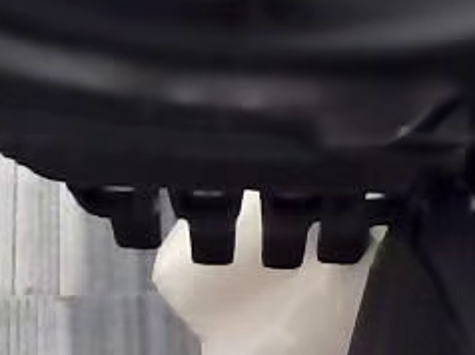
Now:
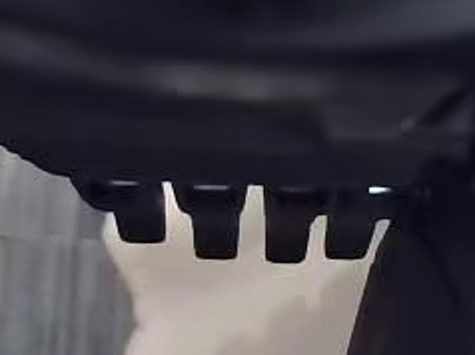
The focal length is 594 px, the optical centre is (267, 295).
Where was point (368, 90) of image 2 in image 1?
on the gripper
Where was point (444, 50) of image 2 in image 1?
on the gripper
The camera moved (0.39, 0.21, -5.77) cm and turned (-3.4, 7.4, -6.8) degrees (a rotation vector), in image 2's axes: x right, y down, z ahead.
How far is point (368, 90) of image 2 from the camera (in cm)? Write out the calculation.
Match in image 1: it moves with the camera, so can't triangulate
Estimated depth ≈ 5.6 cm
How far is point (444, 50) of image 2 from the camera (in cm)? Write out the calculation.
Match in image 1: it moves with the camera, so can't triangulate
Estimated depth ≈ 5.2 cm
